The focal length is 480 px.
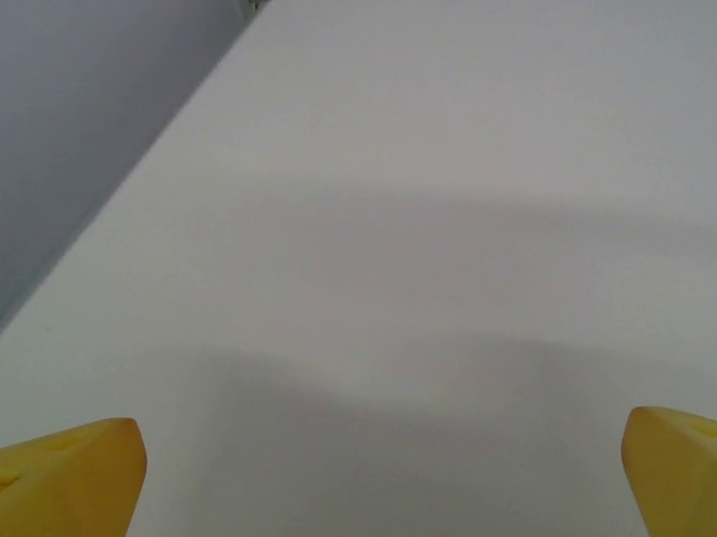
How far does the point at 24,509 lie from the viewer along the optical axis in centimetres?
6.6

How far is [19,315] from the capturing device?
19.8 centimetres

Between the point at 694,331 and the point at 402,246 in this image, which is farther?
the point at 402,246

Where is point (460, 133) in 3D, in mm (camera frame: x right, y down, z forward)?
(50, -66, 234)

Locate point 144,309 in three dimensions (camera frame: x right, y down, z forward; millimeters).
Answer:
(-85, 16, 192)

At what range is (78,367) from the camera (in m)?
0.178

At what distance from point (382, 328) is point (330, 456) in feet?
0.154

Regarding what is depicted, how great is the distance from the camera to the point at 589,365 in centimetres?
15.4

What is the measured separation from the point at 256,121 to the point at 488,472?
20.8 cm

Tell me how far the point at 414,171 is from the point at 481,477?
5.27 inches

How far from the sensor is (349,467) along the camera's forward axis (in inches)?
5.67

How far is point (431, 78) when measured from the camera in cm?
26.7

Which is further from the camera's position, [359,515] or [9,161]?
[9,161]

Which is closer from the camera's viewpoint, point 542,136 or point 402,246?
point 402,246

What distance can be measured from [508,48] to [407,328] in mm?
195

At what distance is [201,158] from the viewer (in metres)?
0.248

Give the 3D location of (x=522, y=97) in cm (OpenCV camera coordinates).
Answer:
(8.5, -8.8, 24.6)

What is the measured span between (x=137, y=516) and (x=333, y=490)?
0.194ft

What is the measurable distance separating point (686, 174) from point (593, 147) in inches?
1.54

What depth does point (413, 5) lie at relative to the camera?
326 millimetres

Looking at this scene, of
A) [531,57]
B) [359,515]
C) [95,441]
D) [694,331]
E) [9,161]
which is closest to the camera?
[95,441]

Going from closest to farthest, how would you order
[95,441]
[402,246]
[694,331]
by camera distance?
[95,441] < [694,331] < [402,246]

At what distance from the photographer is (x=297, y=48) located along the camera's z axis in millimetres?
308
